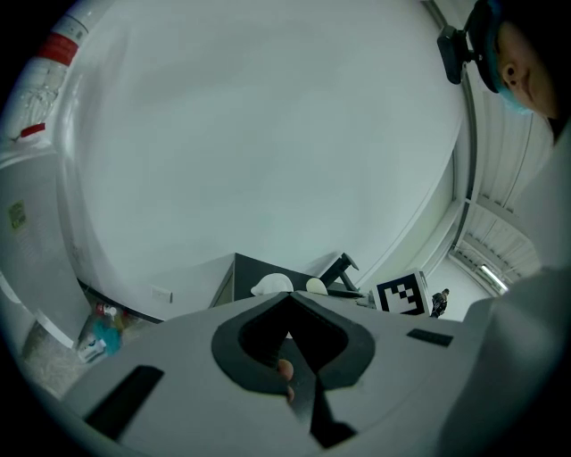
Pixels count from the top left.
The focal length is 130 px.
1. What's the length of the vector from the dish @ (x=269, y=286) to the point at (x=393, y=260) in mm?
About 1537 mm.
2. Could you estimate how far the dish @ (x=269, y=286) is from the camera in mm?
About 303 mm.
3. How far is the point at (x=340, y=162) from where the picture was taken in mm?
About 364 mm.
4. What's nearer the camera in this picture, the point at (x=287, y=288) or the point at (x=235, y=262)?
The point at (x=287, y=288).
